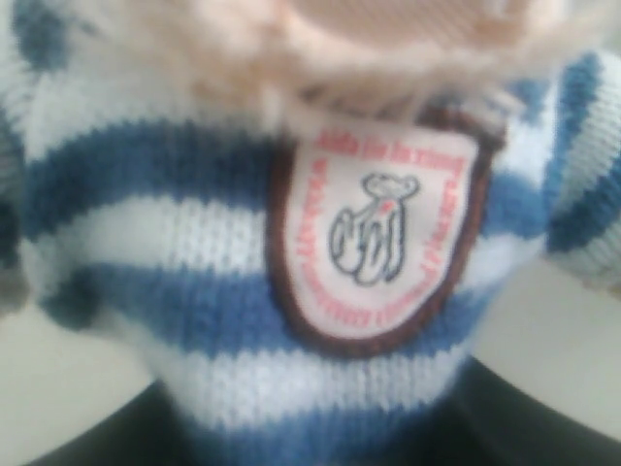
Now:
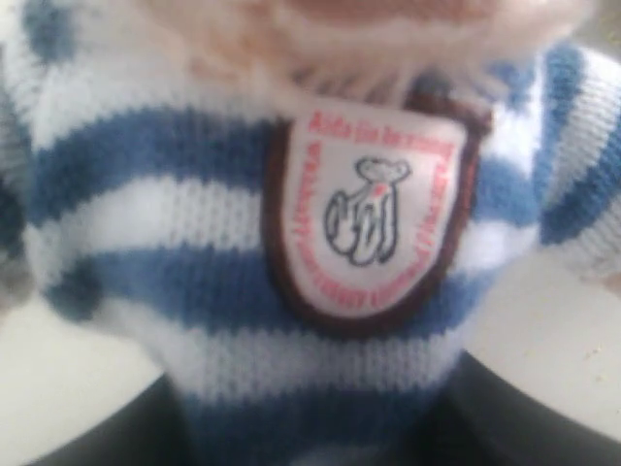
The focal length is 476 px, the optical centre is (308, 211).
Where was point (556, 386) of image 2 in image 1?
[586, 388]
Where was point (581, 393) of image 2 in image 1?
[607, 399]
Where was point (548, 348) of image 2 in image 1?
[589, 351]
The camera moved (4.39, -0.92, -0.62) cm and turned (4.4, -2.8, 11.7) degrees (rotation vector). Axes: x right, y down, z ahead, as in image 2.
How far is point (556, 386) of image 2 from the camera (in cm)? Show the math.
Same point in image 1: (586, 388)
Lens distortion: small
Corrected for the turn = (586, 388) rotated by (-4.4, 2.8, -11.7) degrees = (663, 370)
Shift in x = 663 − 556 = 107 px
Pixels from centre = 663 − 308 = 355 px
Depth = (focal length × move right − pixels from centre × move ahead) ÷ shift = (476 × 4.39 − 355 × (-0.62)) ÷ 107 = (2089.64 − (-220.1)) ÷ 107 = 2309.74 ÷ 107 = 21.6 cm
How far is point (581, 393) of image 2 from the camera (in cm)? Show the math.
Same point in image 1: (607, 399)
Lens distortion: small
Corrected for the turn = (607, 399) rotated by (-4.4, 2.8, -11.7) degrees = (688, 378)
Shift in x = 688 − 581 = 107 px
Pixels from centre = 688 − 308 = 380 px
Depth = (focal length × move right − pixels from centre × move ahead) ÷ shift = (476 × 4.39 − 380 × (-0.62)) ÷ 107 = (2089.64 − (-235.6)) ÷ 107 = 2325.24 ÷ 107 = 21.7 cm
